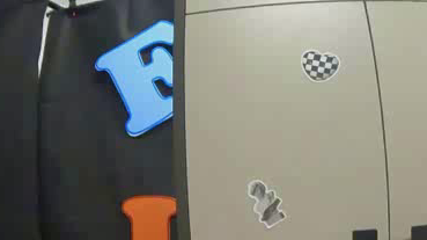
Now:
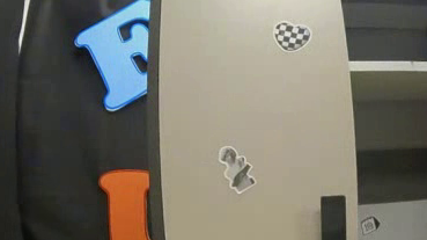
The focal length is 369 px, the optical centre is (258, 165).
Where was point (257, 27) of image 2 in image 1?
[284, 55]
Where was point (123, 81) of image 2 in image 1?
[145, 106]
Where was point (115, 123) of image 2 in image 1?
[137, 149]
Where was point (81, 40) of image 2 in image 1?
[101, 63]
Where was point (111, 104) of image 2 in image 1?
[133, 130]
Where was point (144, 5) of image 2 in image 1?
[165, 28]
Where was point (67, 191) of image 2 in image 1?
[90, 217]
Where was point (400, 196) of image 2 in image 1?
out of view
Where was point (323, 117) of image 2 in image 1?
[352, 148]
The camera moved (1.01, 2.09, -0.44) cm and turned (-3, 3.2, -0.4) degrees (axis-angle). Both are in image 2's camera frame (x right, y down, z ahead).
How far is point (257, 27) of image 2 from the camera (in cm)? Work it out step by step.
Match in image 1: (284, 55)
Lens distortion: too large to triangulate
Depth by eye ≈ 44.4 cm
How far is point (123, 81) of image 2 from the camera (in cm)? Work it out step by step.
Match in image 1: (145, 106)
Lens distortion: too large to triangulate
Depth by eye ≈ 90.1 cm
